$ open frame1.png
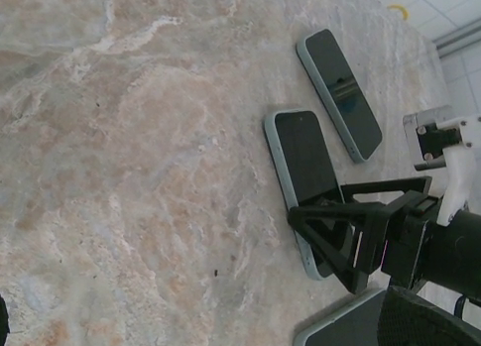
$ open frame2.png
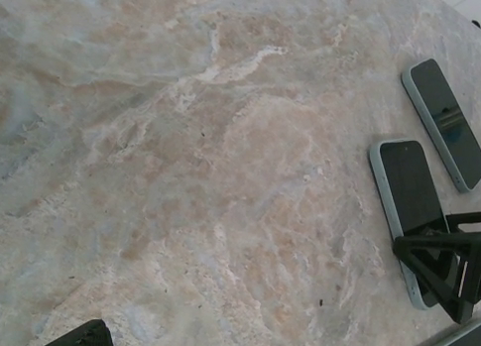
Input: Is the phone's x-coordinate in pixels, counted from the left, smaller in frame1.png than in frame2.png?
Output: Yes.
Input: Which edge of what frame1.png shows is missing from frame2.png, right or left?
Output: Right.
